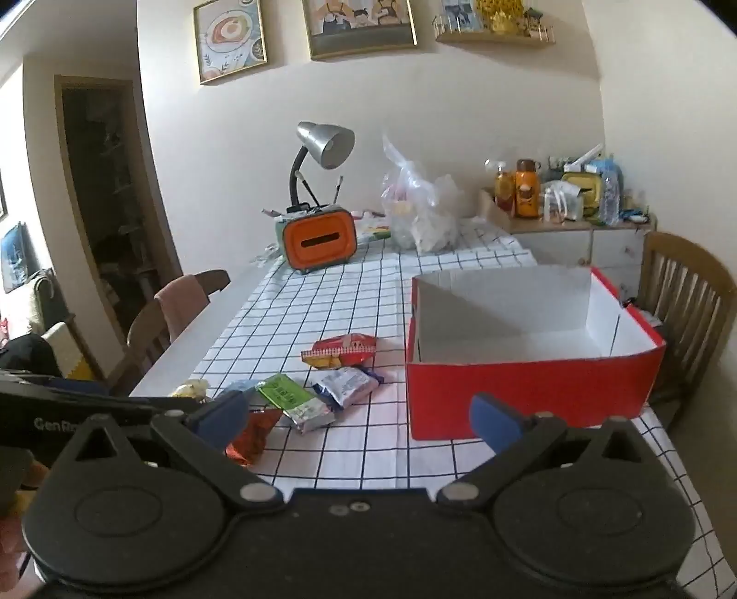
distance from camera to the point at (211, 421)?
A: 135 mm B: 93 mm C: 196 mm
B
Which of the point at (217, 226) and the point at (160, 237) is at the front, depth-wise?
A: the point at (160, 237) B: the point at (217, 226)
B
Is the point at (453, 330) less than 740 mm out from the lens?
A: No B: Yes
B
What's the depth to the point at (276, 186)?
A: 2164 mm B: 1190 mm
B
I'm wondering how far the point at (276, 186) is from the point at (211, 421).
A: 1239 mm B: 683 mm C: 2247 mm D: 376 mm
A
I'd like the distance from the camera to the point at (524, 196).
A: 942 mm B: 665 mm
A
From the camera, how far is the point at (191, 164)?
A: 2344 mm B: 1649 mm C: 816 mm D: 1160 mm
D
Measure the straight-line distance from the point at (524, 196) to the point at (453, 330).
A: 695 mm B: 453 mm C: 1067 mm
A
